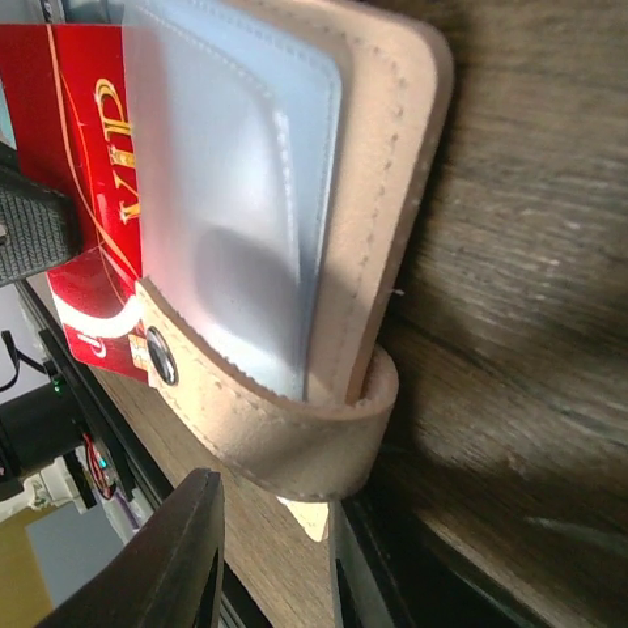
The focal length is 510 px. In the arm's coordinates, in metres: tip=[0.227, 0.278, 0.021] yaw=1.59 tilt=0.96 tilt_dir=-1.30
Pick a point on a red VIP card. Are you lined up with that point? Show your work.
Red VIP card: at (60, 71)
Going straight down, the gripper lands at: (328, 466)
Gap right in the image ≈ -0.066 m
Gap up in the image ≈ 0.064 m
Image right, in the arm's axes = (cos(yaw), sin(yaw)) = (cos(1.59), sin(1.59)) = (-0.019, 1.000)
Image up, in the arm's axes = (-sin(yaw), cos(yaw)) = (-1.000, -0.019)
Move = gap right · image right + gap up · image up = -0.066 · (-0.019, 1.000) + 0.064 · (-1.000, -0.019) = (-0.063, -0.067) m
Goal = tip + move = (0.227, 0.278) + (-0.063, -0.067) = (0.164, 0.211) m
Length of the move = √((-0.063)² + (-0.067)²) = 0.092 m
Lined up (within 0.02 m)? 0.092 ≥ 0.02, so no
